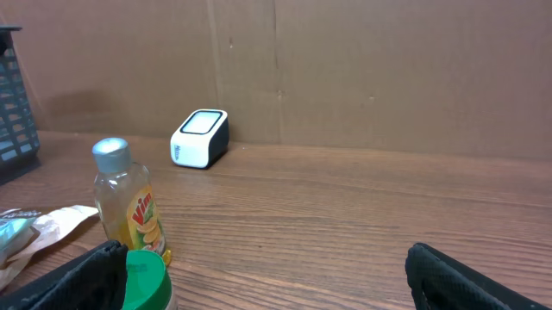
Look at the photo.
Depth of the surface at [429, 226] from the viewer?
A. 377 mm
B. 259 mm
A.
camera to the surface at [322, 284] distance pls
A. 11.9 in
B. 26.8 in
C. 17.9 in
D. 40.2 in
A.
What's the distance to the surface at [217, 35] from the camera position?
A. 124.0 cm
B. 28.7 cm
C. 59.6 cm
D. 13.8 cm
C.
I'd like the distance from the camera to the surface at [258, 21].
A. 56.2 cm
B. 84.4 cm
A.
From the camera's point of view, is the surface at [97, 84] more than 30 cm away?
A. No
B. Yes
B.
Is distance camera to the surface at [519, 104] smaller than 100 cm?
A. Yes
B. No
A.
